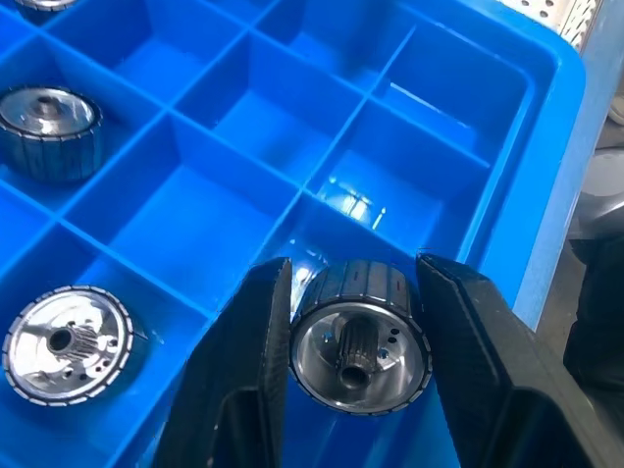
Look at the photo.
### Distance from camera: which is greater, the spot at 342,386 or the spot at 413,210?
the spot at 413,210

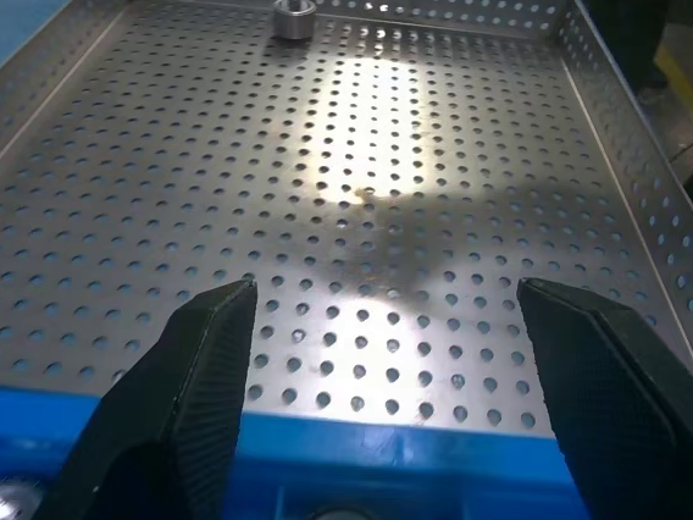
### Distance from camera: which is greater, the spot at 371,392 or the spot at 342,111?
the spot at 342,111

